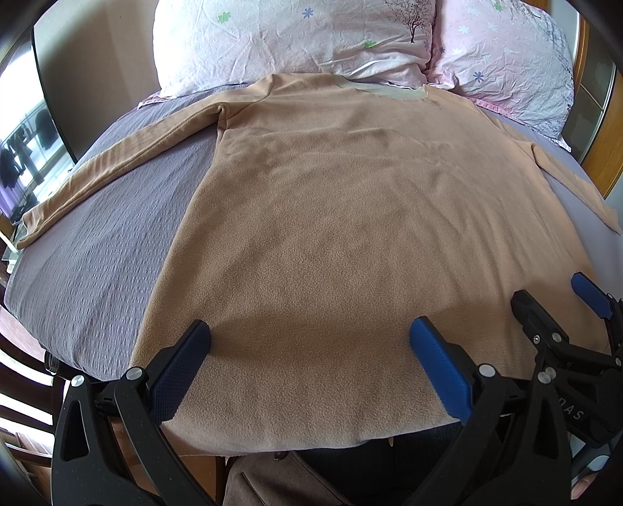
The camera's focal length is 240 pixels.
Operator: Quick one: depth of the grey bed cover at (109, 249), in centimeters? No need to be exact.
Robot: around 14 cm
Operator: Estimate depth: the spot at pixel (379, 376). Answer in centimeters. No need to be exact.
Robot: around 10 cm
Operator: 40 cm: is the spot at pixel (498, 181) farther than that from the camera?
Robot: no
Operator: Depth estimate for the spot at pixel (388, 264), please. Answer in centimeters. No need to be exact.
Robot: around 13 cm
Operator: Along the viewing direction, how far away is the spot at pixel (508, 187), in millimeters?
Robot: around 185 mm
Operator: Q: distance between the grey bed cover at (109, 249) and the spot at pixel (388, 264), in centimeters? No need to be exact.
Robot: around 21 cm
